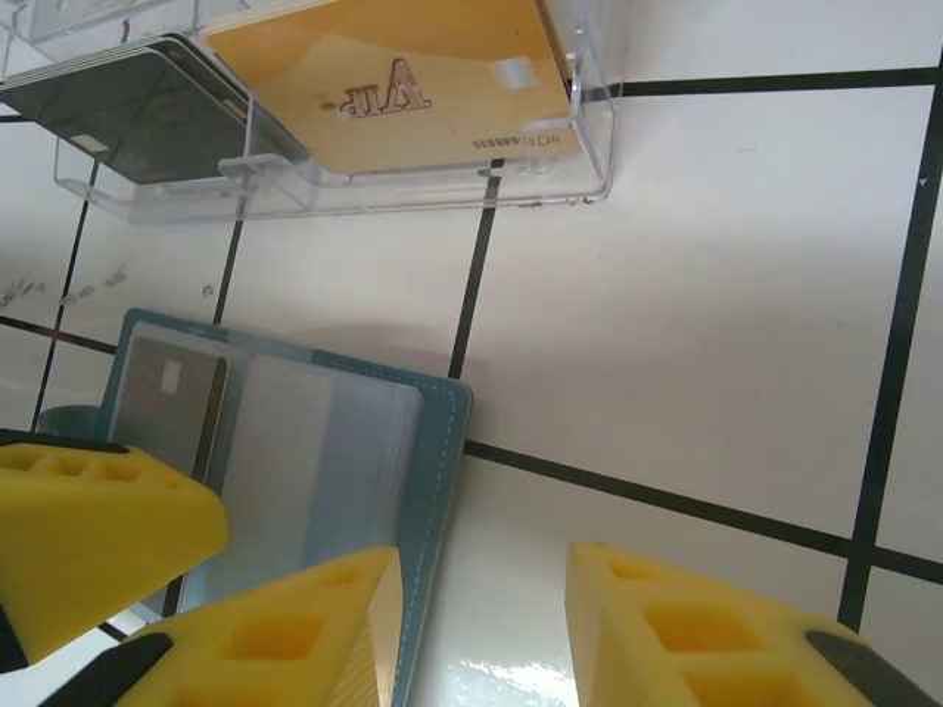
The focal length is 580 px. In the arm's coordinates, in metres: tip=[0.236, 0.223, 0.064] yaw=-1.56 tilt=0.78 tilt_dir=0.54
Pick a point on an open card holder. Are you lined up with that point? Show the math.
Open card holder: pixel (339, 442)
Going straight down, the gripper lands at: (583, 538)
Gap right in the image ≈ -0.063 m
Gap up in the image ≈ 0.025 m
Image right, in the arm's axes = (cos(yaw), sin(yaw)) = (cos(-1.56), sin(-1.56)) = (0.011, -1.000)
Image up, in the arm's axes = (-sin(yaw), cos(yaw)) = (1.000, 0.011)
Move = gap right × image right + gap up × image up = -0.063 × (0.011, -1.000) + 0.025 × (1.000, 0.011) = (0.024, 0.063) m
Goal = tip + move = (0.236, 0.223) + (0.024, 0.063) = (0.260, 0.286) m
Length of the move = √(0.024² + 0.063²) = 0.067 m
Lined up (within 0.02 m)? 0.067 ≥ 0.02, so no
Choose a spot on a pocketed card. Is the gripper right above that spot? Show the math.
Pocketed card: pixel (162, 405)
Going straight down, the gripper lands at: (583, 538)
Gap right in the image ≈ -0.141 m
Gap up in the image ≈ 0.040 m
Image right, in the arm's axes = (cos(yaw), sin(yaw)) = (cos(-1.56), sin(-1.56)) = (0.011, -1.000)
Image up, in the arm's axes = (-sin(yaw), cos(yaw)) = (1.000, 0.011)
Move = gap right × image right + gap up × image up = -0.141 × (0.011, -1.000) + 0.040 × (1.000, 0.011) = (0.038, 0.141) m
Goal = tip + move = (0.236, 0.223) + (0.038, 0.141) = (0.274, 0.364) m
Length of the move = √(0.038² + 0.141²) = 0.146 m
Lined up (within 0.02 m)? 0.146 ≥ 0.02, so no
